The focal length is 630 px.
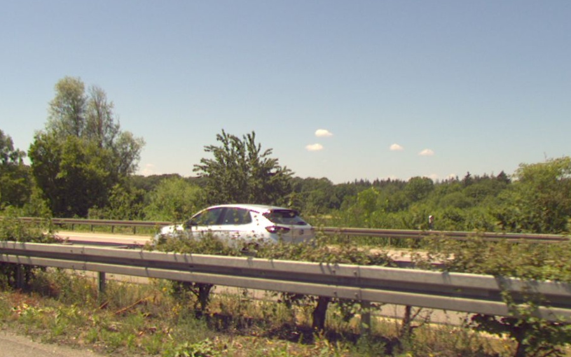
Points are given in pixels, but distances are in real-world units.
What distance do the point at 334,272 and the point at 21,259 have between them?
5.08m

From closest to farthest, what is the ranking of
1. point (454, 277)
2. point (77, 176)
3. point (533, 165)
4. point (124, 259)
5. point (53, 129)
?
1. point (454, 277)
2. point (124, 259)
3. point (533, 165)
4. point (77, 176)
5. point (53, 129)

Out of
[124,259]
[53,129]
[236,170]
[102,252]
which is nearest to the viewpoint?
[124,259]

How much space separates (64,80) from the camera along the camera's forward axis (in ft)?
171

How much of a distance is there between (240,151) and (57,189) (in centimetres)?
1416

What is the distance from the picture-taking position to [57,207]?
45.6 metres

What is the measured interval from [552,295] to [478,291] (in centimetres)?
55

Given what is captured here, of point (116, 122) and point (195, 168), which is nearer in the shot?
point (195, 168)

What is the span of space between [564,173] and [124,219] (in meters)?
28.1

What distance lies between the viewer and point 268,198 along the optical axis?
45.5m

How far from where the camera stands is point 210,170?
142 ft

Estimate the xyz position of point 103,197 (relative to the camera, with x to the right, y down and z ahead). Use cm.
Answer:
(-1341, 135, 4590)

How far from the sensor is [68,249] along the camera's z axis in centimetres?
929

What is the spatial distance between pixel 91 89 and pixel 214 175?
48.3ft

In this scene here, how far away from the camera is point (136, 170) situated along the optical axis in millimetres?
53764

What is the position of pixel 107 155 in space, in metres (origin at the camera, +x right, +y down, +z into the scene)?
(-14.46, -1.82, 50.47)

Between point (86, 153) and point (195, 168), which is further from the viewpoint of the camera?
point (86, 153)

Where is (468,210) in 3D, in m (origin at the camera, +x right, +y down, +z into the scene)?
(7.57, 1.32, 26.97)

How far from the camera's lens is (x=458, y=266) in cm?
548

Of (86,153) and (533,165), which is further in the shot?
(86,153)

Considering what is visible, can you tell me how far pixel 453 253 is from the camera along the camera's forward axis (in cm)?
536

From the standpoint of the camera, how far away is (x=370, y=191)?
32.9 meters

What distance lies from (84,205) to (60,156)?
3862mm
